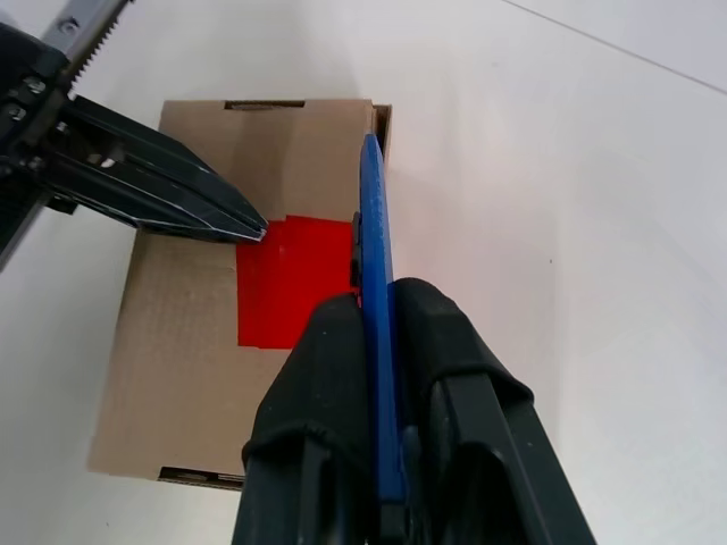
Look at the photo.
Query: Compute the depth of pixel (293, 26) in camera coordinates.
Result: 28.7 cm
Query: I'd like the distance from the camera to pixel (641, 487).
Result: 20.2 cm
Query: In this photo, does pixel (26, 154) lie less than 30 cm from the point the shot was taken from? Write 1 for yes and 0 for no.
Result: 1
Query: So is pixel (160, 184) further from the camera than 30 cm, would you say? Write 1 for yes and 0 for no.
Result: 0
Query: Please identify which of pixel (545, 304) and pixel (202, 185) is nearest the camera.
Result: Pixel (202, 185)
